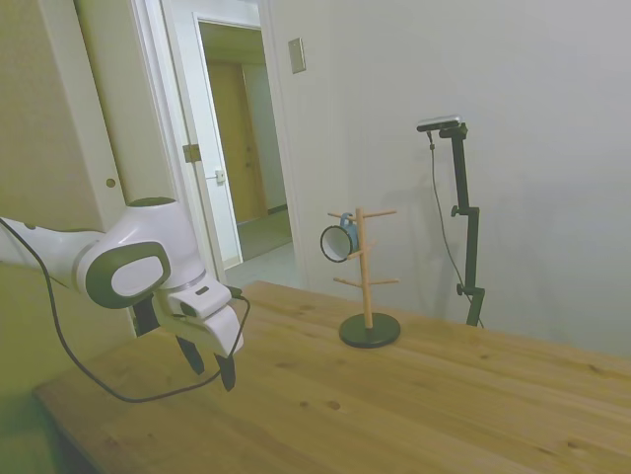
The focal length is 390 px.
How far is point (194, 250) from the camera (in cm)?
60.1
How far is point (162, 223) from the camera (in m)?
0.556
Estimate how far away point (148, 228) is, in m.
0.545
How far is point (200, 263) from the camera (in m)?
0.621
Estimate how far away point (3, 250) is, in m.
0.497
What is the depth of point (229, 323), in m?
0.599
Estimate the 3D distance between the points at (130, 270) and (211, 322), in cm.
14.1
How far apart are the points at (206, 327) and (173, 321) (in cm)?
9.9
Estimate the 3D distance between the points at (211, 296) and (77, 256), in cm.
19.0
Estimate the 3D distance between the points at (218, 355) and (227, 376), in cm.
5.1
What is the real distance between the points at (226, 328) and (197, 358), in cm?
17.9
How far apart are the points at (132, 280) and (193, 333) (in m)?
0.170
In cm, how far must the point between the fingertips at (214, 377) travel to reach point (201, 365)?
4.1
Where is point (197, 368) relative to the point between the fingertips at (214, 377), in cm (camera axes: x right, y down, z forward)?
-3.6, -1.1, 1.6
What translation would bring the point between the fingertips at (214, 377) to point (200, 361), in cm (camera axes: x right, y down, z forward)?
-3.1, -2.3, 2.0
